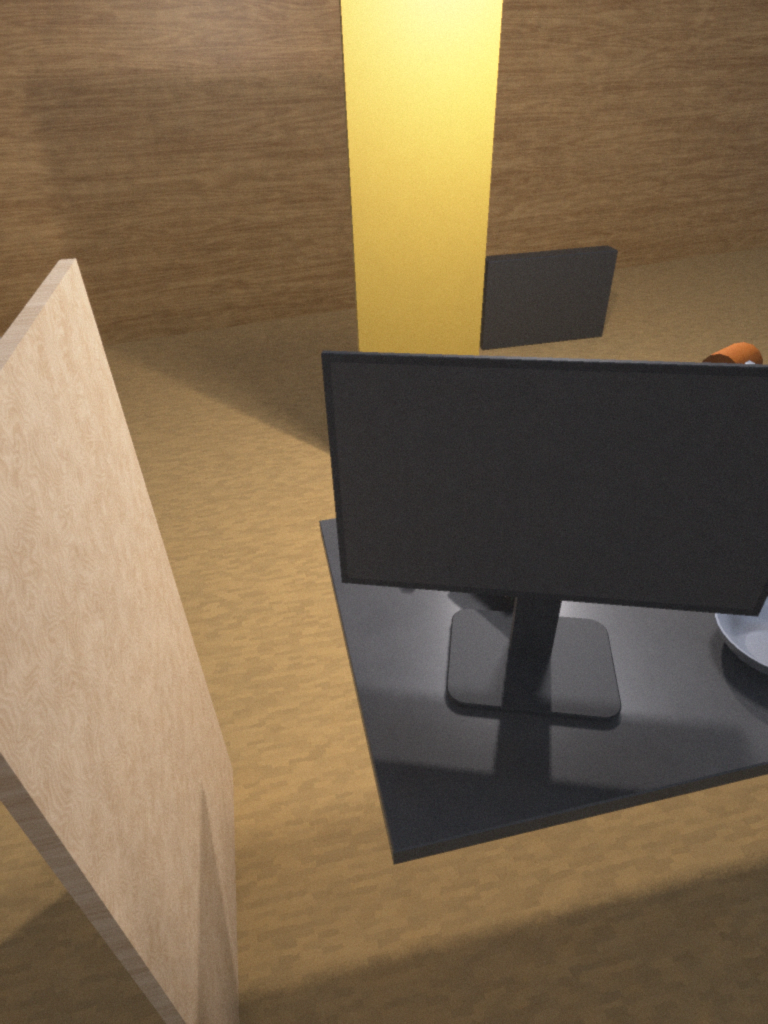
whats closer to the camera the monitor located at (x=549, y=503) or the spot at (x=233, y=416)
monitor located at (x=549, y=503)
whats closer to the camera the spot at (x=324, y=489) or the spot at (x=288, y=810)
spot at (x=288, y=810)
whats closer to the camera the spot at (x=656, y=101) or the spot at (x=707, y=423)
spot at (x=707, y=423)
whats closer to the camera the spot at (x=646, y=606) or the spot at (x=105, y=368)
spot at (x=646, y=606)
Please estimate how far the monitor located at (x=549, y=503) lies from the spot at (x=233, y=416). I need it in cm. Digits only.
250.8
